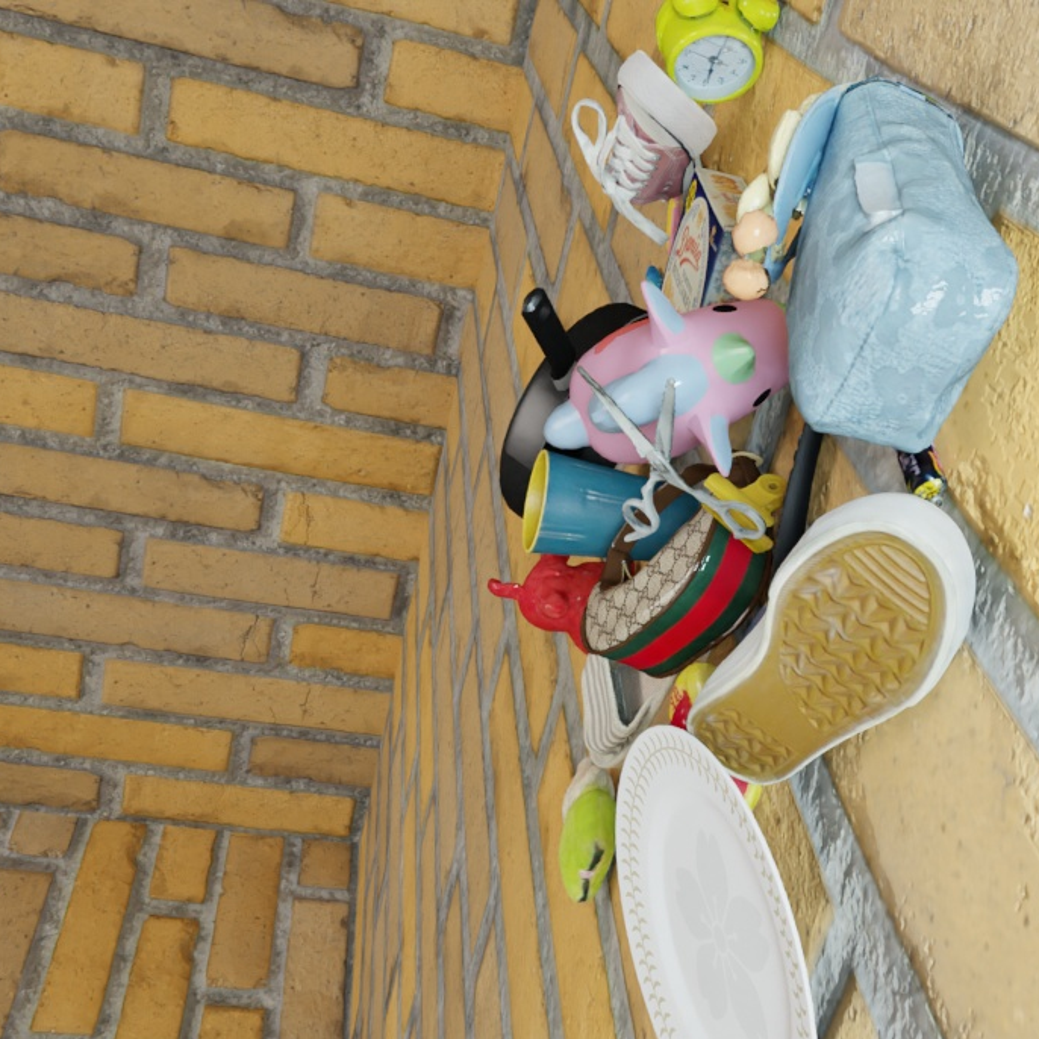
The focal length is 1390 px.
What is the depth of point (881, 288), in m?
0.596
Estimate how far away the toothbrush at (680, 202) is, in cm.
123.8
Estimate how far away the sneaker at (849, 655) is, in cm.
67.4
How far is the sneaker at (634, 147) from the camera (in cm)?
110.8
